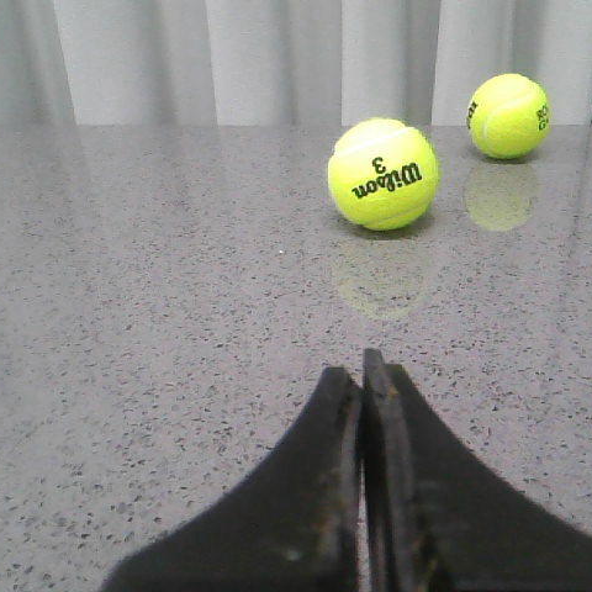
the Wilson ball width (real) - 7 cm
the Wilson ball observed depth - 36 cm
